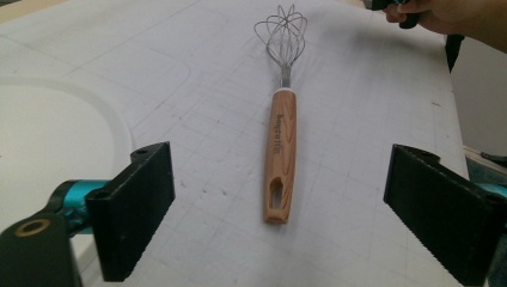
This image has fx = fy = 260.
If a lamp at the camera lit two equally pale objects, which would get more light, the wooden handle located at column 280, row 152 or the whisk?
The wooden handle
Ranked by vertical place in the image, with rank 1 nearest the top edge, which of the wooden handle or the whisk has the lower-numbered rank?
The whisk
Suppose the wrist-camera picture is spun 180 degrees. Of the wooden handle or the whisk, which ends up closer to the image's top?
The wooden handle
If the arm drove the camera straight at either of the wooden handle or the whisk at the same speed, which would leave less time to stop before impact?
The wooden handle
